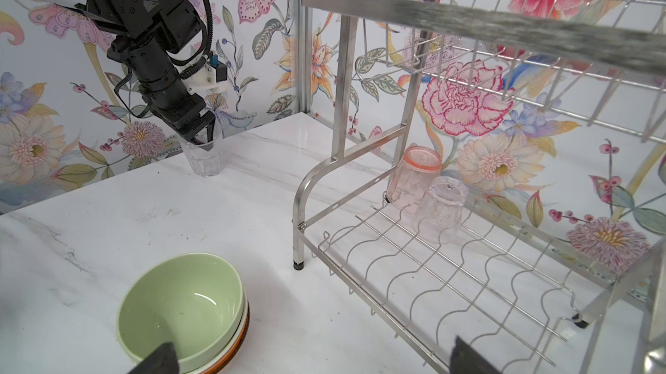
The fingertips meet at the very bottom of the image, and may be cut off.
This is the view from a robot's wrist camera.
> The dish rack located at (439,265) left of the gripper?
No.
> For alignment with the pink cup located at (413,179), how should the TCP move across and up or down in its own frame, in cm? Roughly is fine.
The in-plane displacement from the gripper axis to the pink cup located at (413,179) amounts to 16 centimetres to the right and 7 centimetres down.
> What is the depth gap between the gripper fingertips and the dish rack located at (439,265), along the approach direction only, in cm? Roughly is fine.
Roughly 28 centimetres.
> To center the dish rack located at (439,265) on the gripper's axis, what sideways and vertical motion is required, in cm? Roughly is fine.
The gripper should go 21 centimetres to the right and 19 centimetres down.
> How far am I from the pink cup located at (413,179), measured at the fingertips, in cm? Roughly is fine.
Close to 36 centimetres.
